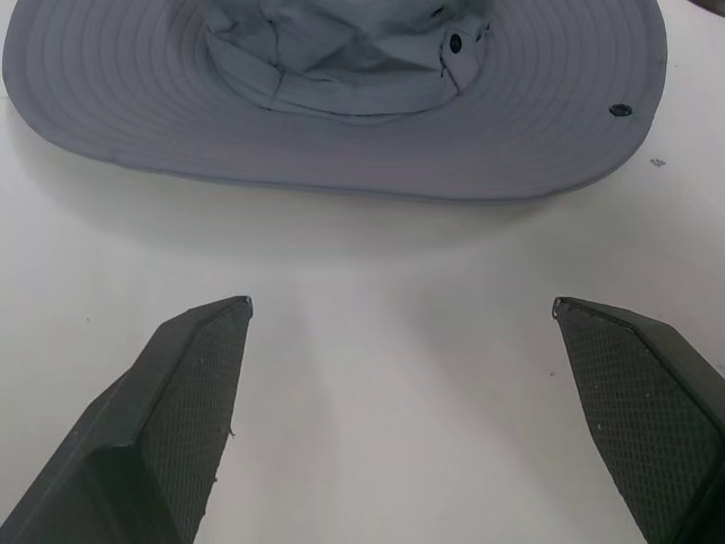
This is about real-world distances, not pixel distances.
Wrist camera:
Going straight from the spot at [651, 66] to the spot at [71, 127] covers twenty-five centimetres.
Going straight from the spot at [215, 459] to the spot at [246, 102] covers seventeen centimetres.
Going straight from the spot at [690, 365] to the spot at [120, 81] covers twenty-two centimetres.
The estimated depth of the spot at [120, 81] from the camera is nineteen centimetres.
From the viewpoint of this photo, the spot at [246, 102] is twenty centimetres away.
